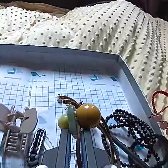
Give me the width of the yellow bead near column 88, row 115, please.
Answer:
Somewhere near 1.6 cm.
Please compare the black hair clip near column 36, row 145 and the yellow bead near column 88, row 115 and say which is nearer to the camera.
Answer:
The yellow bead is nearer.
